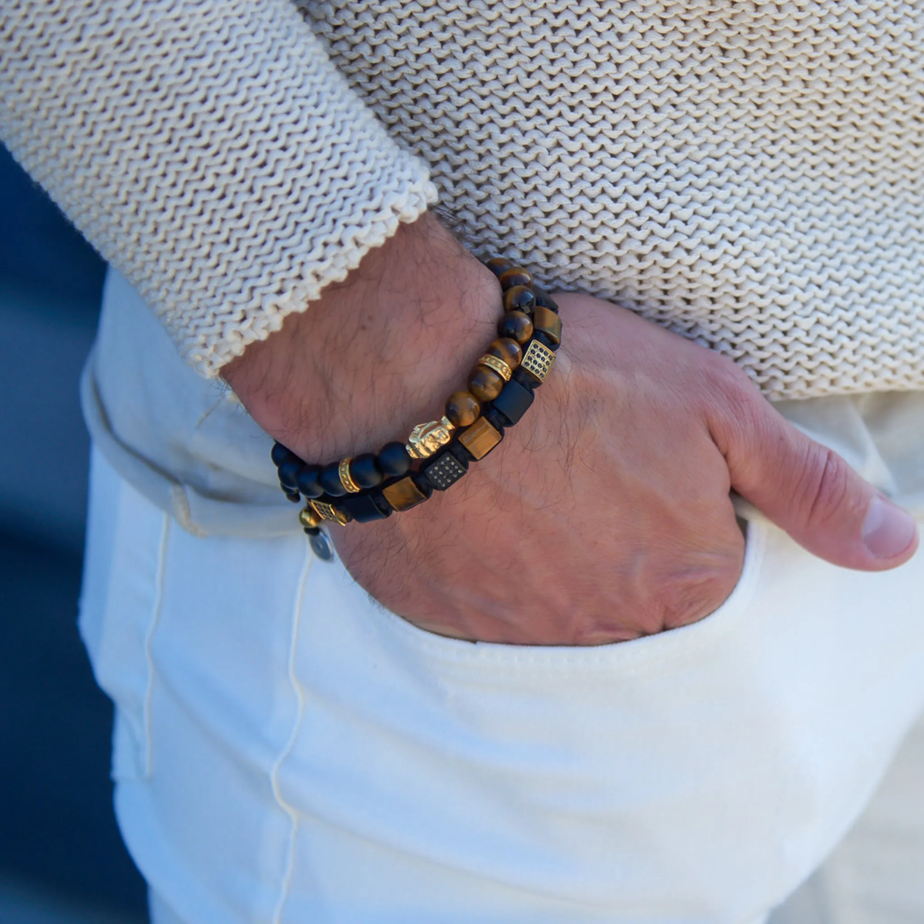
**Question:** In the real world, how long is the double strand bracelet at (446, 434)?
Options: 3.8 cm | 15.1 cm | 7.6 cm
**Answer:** 7.6 cm

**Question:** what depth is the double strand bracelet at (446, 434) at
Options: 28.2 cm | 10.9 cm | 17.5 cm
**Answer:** 28.2 cm

